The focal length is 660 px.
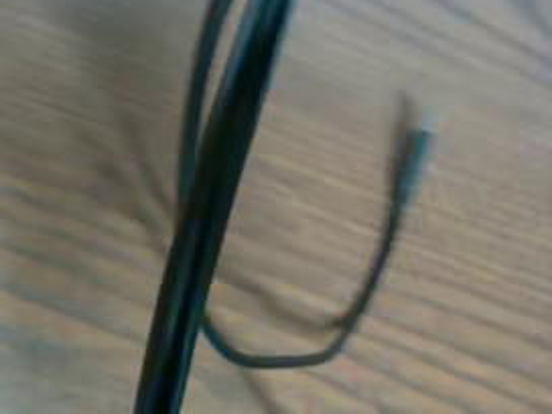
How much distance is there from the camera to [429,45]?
0.363m

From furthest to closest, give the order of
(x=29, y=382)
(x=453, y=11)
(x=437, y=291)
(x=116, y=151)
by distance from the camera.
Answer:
(x=453, y=11)
(x=437, y=291)
(x=116, y=151)
(x=29, y=382)

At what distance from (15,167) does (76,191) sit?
1.06 inches

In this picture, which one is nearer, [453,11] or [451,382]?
[451,382]

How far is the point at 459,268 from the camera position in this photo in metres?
0.336

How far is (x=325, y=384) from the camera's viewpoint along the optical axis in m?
0.292

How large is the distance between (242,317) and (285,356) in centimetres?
2.5

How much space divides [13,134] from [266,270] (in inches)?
4.86

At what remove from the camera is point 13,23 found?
27.4 centimetres

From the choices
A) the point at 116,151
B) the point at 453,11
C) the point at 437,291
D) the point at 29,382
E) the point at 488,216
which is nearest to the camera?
the point at 29,382

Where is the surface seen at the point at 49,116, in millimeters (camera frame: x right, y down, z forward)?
(-95, -39, 270)

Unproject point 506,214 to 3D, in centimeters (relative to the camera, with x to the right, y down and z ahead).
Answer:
(11.0, 0.5, 35.6)

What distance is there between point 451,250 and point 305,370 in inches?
3.82

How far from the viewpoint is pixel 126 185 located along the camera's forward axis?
10.90 inches

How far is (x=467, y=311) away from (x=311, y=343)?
3.27 inches

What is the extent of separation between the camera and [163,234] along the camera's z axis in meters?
0.278

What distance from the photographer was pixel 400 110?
34.5 cm

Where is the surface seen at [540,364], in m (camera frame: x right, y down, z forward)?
(0.124, 0.076, 0.342)

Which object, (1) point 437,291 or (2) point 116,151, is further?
(1) point 437,291

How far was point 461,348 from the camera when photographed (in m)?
0.325

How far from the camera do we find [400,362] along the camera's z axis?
310 millimetres

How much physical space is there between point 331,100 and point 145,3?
99mm

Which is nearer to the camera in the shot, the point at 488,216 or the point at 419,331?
the point at 419,331
